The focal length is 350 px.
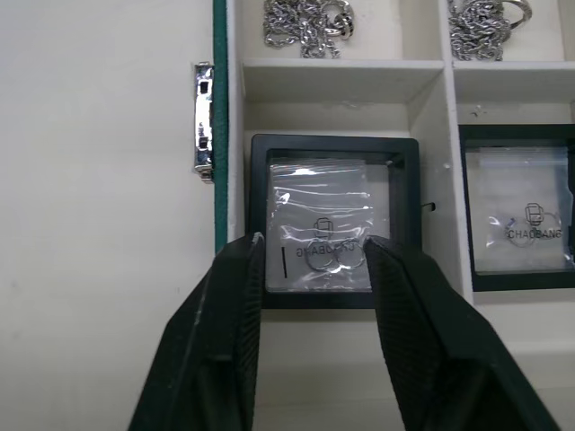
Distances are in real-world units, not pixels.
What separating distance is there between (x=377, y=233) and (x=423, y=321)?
0.259ft

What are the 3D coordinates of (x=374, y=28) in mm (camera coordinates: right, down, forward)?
(39, -85, 157)

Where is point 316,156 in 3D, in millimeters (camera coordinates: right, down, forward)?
(11, -23, 137)

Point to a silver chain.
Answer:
(305, 17)

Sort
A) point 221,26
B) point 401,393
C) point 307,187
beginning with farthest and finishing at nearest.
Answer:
point 307,187 > point 221,26 > point 401,393

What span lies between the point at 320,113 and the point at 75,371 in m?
0.146

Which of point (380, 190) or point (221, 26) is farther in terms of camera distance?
point (380, 190)

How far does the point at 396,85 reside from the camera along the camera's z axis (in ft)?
0.449

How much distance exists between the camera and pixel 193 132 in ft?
0.494

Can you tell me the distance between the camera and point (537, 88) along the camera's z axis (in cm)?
14.0

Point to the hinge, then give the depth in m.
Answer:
(204, 118), 0.148 m

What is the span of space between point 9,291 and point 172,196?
0.076 metres

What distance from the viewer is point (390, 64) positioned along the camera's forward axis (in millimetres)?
124

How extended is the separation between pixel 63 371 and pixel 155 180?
85 millimetres

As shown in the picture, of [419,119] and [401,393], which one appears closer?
[401,393]

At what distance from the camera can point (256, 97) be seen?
0.142 metres

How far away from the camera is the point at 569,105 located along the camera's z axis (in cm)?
15.4

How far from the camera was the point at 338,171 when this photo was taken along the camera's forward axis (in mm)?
140

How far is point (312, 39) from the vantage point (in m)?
0.151
